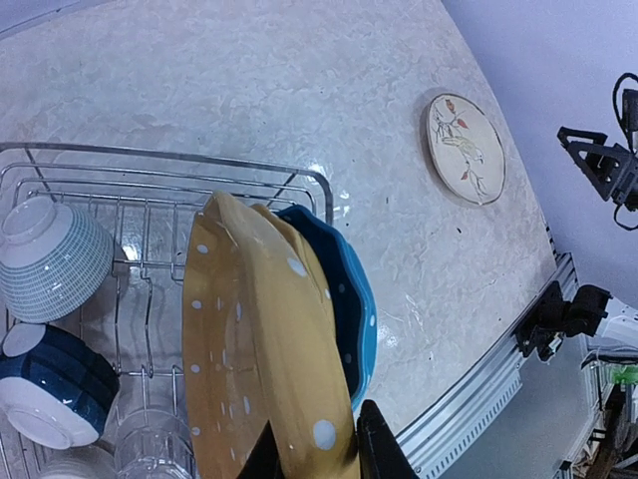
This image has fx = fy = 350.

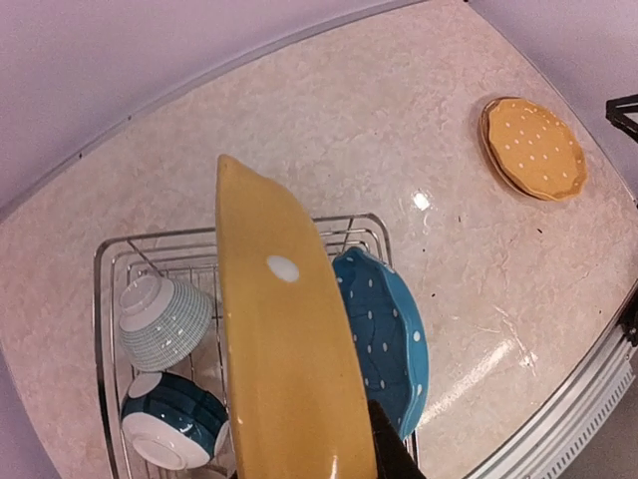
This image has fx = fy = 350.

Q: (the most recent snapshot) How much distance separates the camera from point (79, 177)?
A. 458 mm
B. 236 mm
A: A
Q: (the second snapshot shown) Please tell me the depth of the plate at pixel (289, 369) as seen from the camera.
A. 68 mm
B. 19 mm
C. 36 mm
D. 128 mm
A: A
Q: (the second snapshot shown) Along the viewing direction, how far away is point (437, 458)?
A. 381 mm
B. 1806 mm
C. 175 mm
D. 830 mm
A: A
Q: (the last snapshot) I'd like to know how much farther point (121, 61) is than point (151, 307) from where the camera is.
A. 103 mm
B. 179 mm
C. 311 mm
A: A
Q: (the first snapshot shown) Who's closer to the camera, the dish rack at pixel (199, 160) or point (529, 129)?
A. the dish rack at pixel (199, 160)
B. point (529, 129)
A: A
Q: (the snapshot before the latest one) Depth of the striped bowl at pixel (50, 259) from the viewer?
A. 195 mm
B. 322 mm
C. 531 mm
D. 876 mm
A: A
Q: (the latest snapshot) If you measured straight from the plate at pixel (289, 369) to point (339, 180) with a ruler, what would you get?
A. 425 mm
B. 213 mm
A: A
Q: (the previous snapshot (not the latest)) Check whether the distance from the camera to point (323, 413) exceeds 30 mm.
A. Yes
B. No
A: A
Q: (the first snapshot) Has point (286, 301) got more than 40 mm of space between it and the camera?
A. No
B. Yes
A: B
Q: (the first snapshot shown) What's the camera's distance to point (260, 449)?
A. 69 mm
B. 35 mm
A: A
